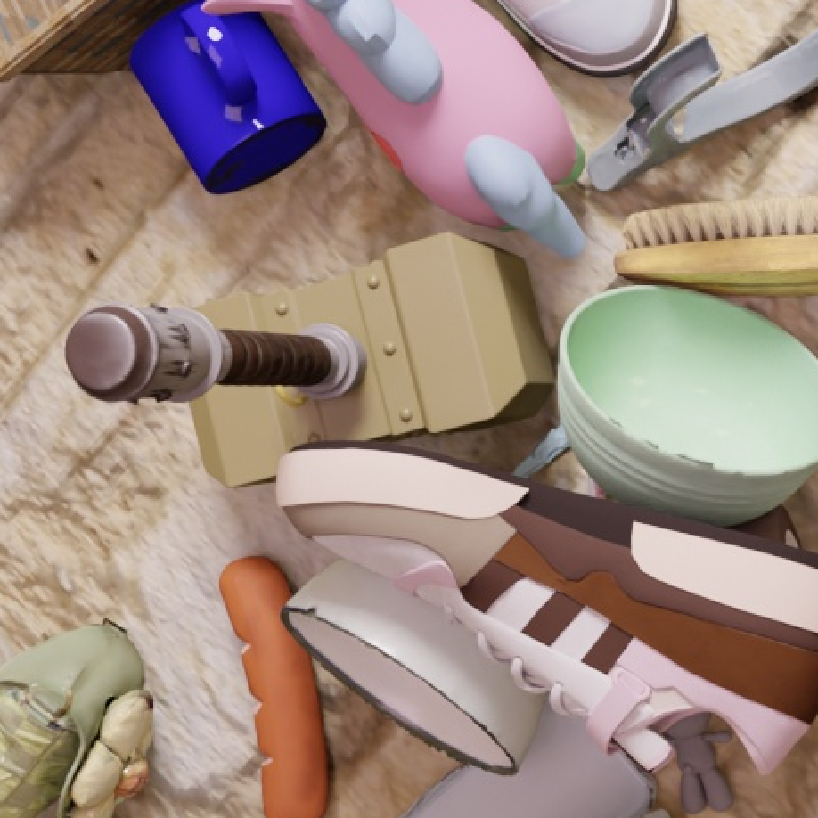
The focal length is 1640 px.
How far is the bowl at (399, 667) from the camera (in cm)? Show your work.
Edges: (304, 584), (528, 751)
Physical size ≈ 15.1 cm
Apparent size = √((528 − 304)² + (751 − 584)²) = 279 px
Distance from the camera = focal length × physical size ÷ apparent size = 1640 × 15.1 ÷ 279 = 88.8 cm
